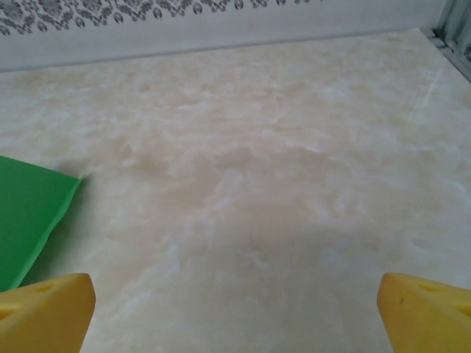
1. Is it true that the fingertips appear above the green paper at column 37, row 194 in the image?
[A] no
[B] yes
[A]
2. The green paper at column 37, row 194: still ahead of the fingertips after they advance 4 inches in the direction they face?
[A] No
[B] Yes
[B]
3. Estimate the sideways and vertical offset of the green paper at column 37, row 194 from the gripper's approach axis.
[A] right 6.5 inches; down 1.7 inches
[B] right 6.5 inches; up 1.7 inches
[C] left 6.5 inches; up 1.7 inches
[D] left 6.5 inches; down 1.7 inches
[D]
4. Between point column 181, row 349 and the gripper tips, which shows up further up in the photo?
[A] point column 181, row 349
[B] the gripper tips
[B]
